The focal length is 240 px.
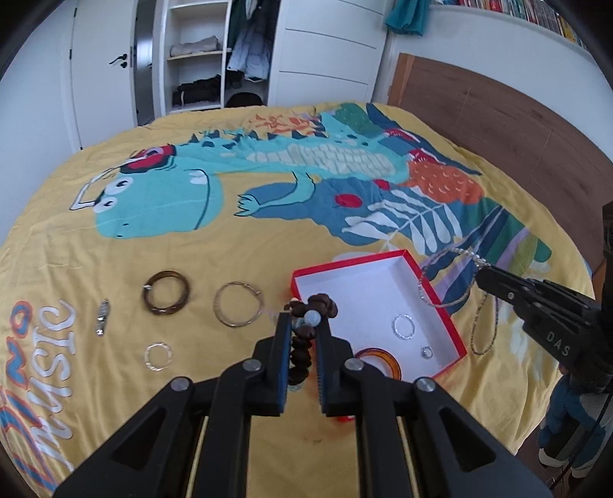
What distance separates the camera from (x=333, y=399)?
0.065m

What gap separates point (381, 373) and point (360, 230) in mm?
382

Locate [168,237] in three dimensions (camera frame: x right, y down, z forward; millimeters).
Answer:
(-241, -38, 370)

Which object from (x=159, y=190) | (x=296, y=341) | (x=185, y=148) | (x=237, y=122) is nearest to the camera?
(x=296, y=341)

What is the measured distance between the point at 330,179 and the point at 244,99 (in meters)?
1.489

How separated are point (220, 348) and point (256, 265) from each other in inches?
5.59

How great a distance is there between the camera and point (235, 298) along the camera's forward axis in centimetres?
32.2

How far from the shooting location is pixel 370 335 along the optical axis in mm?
307

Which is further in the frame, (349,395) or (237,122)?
(237,122)

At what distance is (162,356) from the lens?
24.5 centimetres

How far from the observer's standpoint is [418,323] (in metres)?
0.327

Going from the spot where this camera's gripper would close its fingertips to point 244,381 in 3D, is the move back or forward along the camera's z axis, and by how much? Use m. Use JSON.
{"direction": "back", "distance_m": 0.062}

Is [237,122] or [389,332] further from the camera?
[237,122]

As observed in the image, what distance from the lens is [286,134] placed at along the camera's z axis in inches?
29.30

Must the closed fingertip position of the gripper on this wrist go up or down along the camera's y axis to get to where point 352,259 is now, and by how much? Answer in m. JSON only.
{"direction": "up", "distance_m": 0.033}

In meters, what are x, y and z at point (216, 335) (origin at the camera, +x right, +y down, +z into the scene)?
(-0.113, 0.101, 0.281)

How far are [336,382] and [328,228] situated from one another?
373mm

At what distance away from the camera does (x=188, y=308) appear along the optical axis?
11.74 inches

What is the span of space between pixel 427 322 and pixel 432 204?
35.4 cm

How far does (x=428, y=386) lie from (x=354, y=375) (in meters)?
0.026

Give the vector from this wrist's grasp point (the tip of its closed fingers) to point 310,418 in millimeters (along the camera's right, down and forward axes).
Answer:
(8, 148, 93)

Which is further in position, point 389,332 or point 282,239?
point 282,239

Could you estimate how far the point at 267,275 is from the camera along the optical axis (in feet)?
1.160

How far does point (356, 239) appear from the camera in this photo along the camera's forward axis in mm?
420

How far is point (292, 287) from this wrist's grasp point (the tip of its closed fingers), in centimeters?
19.2

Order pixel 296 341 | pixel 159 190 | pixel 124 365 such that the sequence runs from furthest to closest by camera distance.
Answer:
pixel 159 190, pixel 124 365, pixel 296 341

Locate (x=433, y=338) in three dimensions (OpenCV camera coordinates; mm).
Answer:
(201, 123, 310)
